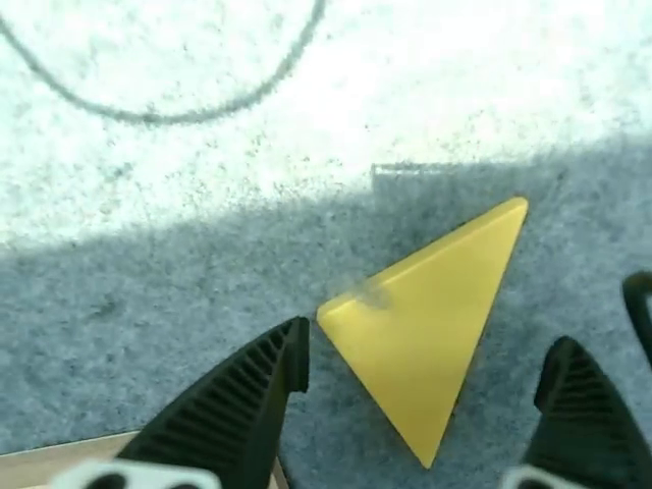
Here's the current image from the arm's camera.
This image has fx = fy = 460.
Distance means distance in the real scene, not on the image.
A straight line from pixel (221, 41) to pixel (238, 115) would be 2.0 centimeters long.
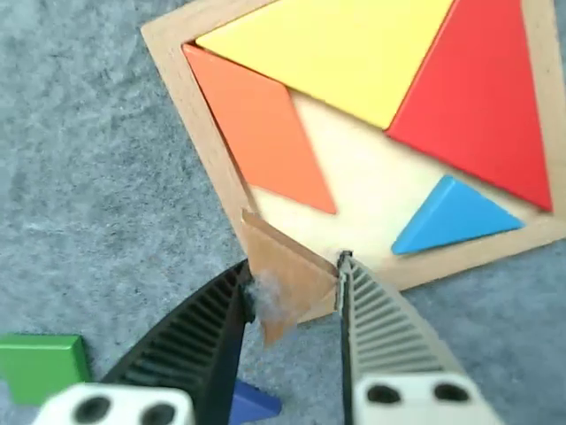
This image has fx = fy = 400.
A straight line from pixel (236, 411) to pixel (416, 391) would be 13.0 centimeters long.
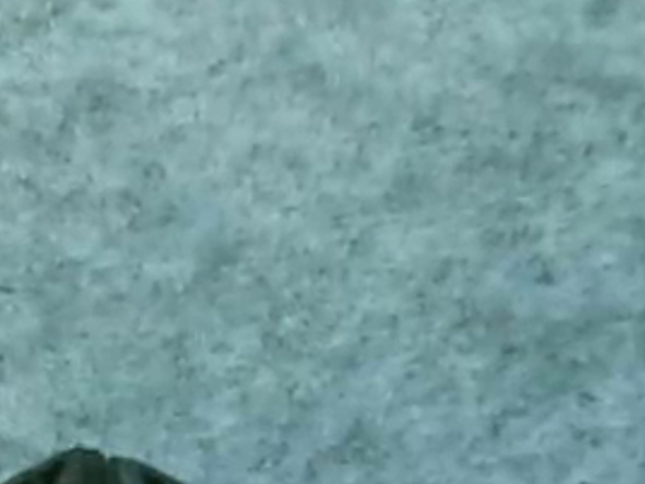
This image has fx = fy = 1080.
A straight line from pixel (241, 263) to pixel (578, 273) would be 4.8 centimeters long.
